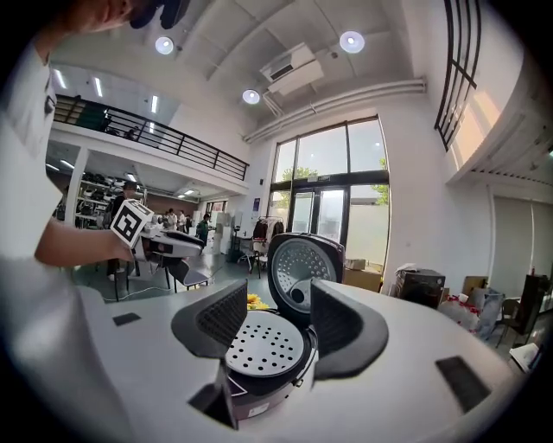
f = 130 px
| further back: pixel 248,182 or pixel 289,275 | pixel 248,182 |
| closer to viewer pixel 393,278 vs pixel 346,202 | pixel 393,278 |
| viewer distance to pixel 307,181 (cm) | 368 |
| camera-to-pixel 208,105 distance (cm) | 372 |
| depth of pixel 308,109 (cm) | 324 |
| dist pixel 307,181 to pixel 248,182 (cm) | 241 |
